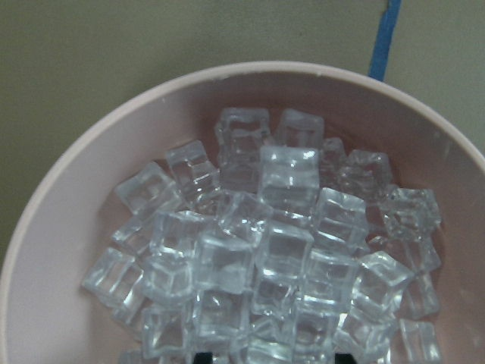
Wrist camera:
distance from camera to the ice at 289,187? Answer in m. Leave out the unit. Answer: 0.154
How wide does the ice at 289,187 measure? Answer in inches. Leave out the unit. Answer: 1.0
